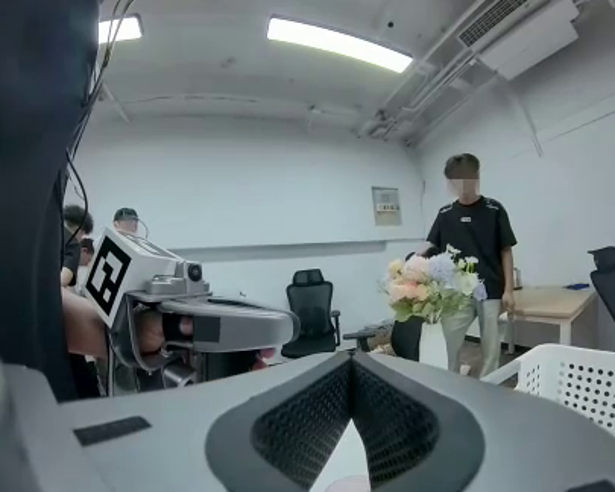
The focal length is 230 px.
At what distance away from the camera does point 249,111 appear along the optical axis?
2.56m

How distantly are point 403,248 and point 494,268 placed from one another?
193.6 cm

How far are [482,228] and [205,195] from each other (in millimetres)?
2615

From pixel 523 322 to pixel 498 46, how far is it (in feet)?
9.04

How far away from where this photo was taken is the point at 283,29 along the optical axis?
1.30 m

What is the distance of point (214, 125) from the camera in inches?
100.30

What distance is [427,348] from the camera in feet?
1.69

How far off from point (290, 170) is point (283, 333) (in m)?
2.74

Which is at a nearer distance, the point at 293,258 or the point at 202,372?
the point at 202,372

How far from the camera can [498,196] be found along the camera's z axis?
1.96 metres

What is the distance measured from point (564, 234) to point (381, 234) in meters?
2.12

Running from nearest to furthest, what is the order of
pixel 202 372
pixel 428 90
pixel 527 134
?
pixel 202 372 < pixel 527 134 < pixel 428 90

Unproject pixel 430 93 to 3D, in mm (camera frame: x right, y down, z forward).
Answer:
(1393, -1835, 2131)

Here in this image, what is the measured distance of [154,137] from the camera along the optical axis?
2366 millimetres

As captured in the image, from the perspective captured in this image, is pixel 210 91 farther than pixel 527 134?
Yes

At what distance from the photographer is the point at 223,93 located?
2.20 metres

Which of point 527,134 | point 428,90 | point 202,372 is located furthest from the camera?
point 428,90

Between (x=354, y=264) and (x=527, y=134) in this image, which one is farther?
(x=354, y=264)

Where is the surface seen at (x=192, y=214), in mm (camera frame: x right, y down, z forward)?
(-1258, -326, 2424)

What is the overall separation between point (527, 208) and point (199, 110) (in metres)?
3.81

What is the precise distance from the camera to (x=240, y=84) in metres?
2.24

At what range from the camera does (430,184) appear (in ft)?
9.84

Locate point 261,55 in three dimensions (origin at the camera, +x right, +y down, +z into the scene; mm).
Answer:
(-551, -1939, 1966)
